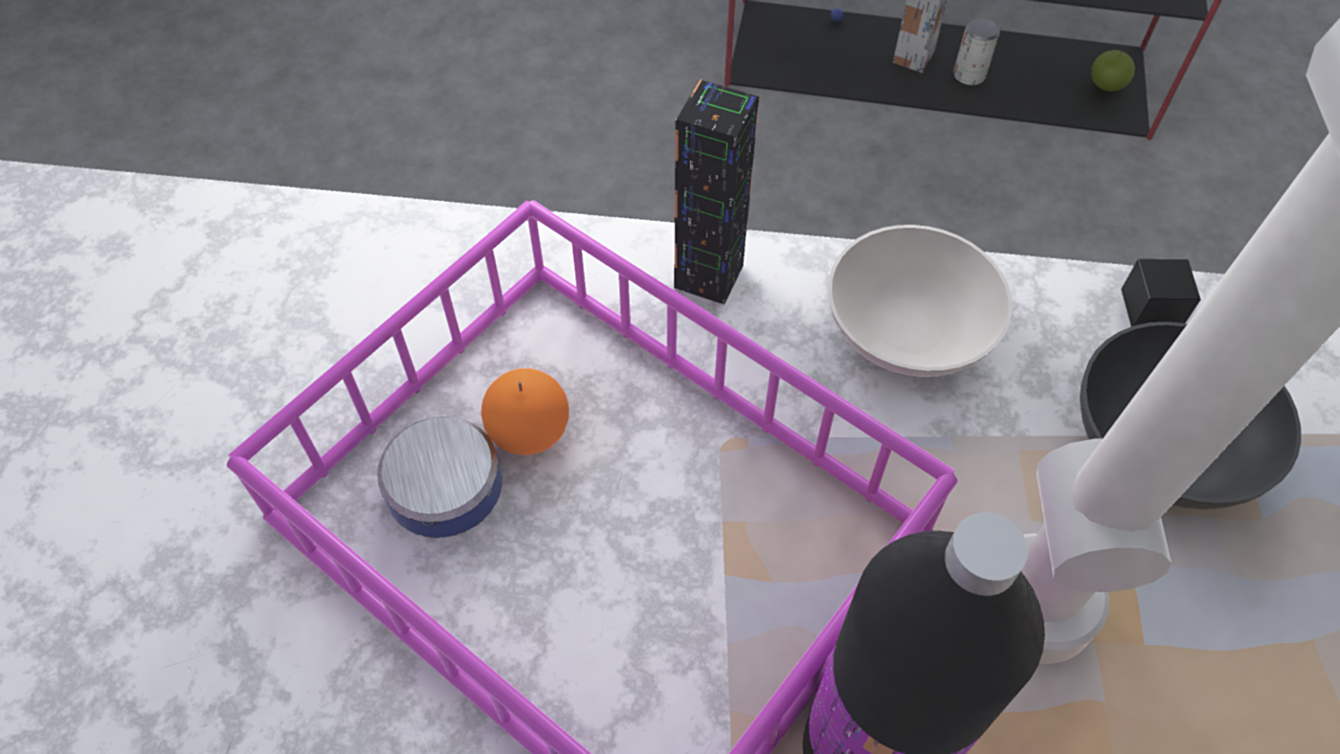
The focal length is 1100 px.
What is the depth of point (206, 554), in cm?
78.1
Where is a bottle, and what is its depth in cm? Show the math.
Location: (930, 644)
Opposite edges: (847, 614), (1027, 681)
Size in pixels = √((1027 − 847)² + (681 − 614)²) = 192 px
Actual size ≈ 8.4 cm
Depth = focal length × actual size / size in pixels = 1100 × 8.4 / 192 = 48.1 cm
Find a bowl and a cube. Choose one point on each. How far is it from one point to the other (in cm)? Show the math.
Bowl: pixel (919, 299), depth ≈ 90.2 cm
Cube: pixel (1160, 291), depth ≈ 86.2 cm
Gap in the image plane ≈ 17.9 cm
Depth gap = 90.2 − 86.2 = 4.0 cm
Total distance = √(gap in the image plane² + depth gap²) = √(17.9² + 4.0²) = 18.3 cm
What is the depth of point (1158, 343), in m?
0.84
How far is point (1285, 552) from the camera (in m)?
0.78
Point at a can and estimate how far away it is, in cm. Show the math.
Location: (440, 476)
Opposite edges: (421, 420), (459, 534)
Size in pixels = √((459 − 421)² + (534 − 420)²) = 120 px
Actual size ≈ 8.8 cm
Depth = focal length × actual size / size in pixels = 1100 × 8.8 / 120 = 80.7 cm
